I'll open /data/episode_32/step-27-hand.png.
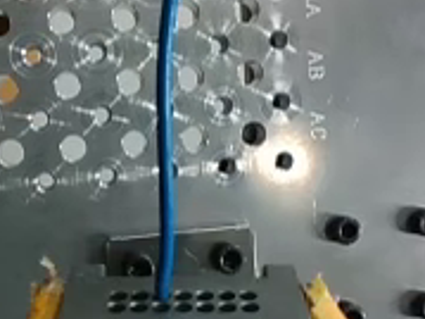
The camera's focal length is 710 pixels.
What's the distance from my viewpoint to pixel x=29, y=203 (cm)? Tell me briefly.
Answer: 23cm or so.
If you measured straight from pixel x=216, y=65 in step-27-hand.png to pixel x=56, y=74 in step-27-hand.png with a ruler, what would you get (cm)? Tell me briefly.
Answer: Somewhere around 5cm.
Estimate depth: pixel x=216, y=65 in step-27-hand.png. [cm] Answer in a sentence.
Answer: Pixel x=216, y=65 in step-27-hand.png sits about 24cm away.
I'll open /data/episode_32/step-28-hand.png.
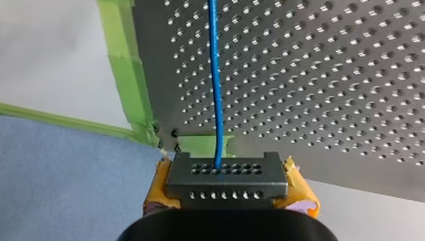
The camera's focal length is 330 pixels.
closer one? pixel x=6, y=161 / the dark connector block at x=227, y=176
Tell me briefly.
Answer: the dark connector block at x=227, y=176
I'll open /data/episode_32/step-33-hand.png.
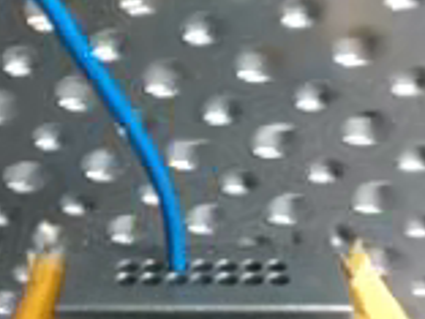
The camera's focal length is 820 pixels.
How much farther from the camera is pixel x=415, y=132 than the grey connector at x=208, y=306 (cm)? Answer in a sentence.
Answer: Pixel x=415, y=132 sits 7cm further back.
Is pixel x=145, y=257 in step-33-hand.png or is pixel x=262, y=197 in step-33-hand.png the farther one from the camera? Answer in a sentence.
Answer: Pixel x=262, y=197 in step-33-hand.png is the more distant one.
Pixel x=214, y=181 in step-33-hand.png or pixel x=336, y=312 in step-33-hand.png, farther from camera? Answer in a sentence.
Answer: Pixel x=214, y=181 in step-33-hand.png is further.
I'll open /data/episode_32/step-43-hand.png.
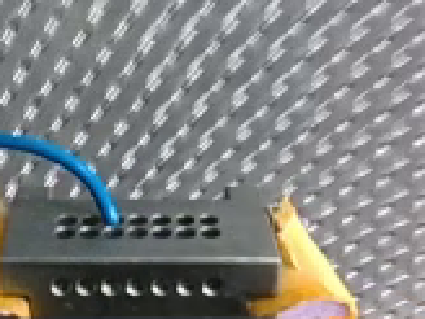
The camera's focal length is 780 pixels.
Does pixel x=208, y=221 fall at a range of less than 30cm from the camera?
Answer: Yep
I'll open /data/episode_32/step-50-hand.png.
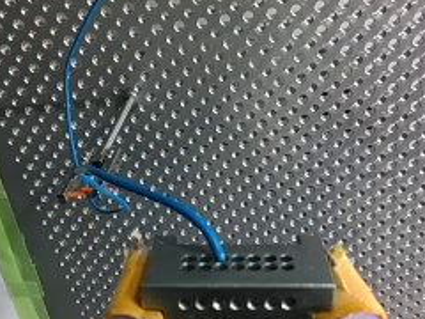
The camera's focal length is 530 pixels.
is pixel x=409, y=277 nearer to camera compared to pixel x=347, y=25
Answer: Nope
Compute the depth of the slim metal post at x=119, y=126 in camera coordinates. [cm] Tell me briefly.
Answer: Depth: 50cm.
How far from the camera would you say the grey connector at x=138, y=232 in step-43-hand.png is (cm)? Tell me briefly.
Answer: 12cm from the camera.
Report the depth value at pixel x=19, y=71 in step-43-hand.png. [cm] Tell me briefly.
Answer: Depth: 36cm.
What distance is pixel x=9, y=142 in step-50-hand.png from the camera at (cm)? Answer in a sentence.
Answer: Its depth is about 54cm.
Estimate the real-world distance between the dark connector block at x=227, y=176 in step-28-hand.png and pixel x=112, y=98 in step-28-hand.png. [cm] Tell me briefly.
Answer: Looks like 37cm.
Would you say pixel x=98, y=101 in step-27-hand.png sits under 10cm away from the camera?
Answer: Nope
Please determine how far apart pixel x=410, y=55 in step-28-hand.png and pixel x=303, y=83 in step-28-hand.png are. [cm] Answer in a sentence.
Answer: It's about 10cm.
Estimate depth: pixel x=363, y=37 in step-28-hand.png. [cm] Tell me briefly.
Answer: Maybe 30cm.
